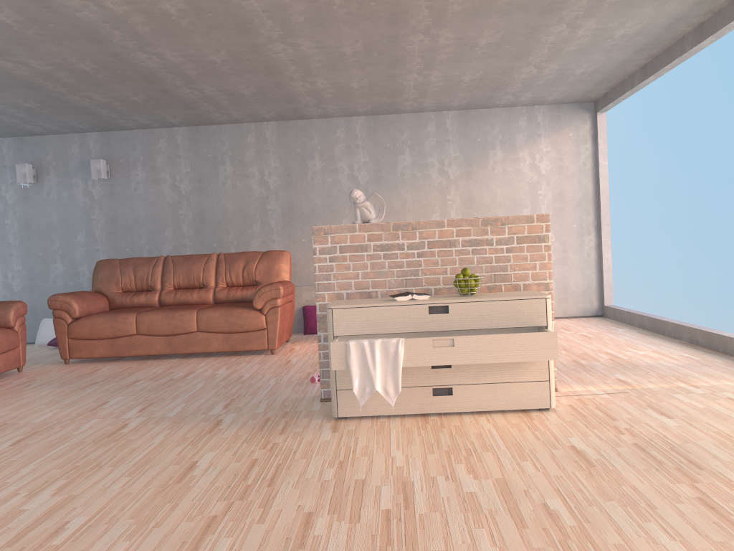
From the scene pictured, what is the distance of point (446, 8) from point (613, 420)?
280cm

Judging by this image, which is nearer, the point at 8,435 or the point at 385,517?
the point at 385,517

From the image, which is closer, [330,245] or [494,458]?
[494,458]

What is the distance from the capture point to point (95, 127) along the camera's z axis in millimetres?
7244

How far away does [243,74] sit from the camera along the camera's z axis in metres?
5.47

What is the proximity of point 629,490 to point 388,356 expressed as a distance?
4.15 ft

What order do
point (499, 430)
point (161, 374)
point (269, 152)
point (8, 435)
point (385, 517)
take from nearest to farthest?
point (385, 517) → point (499, 430) → point (8, 435) → point (161, 374) → point (269, 152)

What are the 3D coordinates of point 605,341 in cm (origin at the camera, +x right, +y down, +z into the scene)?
(208, 58, 554)

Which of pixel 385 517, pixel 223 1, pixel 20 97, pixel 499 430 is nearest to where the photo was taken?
pixel 385 517

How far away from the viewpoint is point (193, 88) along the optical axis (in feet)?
19.2

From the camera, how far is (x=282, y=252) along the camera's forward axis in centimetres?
657

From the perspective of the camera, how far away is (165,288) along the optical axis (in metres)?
6.46

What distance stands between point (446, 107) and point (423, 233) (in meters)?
3.80

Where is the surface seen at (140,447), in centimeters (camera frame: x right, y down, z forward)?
(-110, 83, 308)

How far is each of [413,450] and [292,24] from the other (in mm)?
3020

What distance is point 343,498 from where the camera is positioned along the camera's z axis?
7.52 feet

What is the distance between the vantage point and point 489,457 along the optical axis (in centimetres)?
266

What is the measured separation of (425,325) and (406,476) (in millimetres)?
1014

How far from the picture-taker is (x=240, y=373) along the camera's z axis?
493 cm

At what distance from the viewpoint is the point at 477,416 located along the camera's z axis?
332 cm

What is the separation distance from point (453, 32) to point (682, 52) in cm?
194

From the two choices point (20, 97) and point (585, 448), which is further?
point (20, 97)

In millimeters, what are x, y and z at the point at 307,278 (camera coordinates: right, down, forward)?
(-705, 38, 7483)
